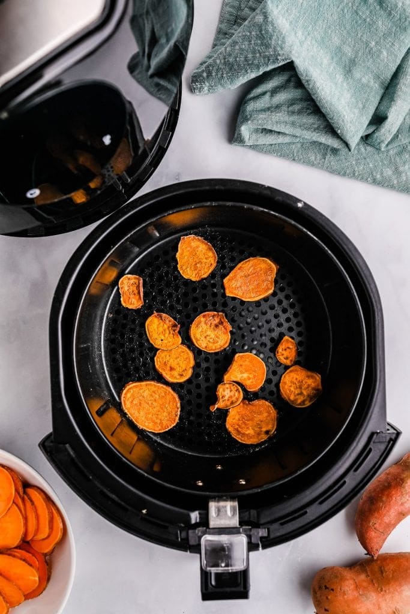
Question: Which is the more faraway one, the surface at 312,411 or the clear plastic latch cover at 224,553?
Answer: surface at 312,411

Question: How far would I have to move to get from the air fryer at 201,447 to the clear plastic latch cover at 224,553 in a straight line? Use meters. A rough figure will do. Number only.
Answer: 0.11

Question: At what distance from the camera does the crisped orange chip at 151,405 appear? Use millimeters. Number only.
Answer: 632

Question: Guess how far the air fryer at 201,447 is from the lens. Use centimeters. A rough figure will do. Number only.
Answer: 64

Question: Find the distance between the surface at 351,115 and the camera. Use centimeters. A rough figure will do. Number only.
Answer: 63

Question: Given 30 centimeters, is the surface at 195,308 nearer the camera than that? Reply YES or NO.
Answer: NO

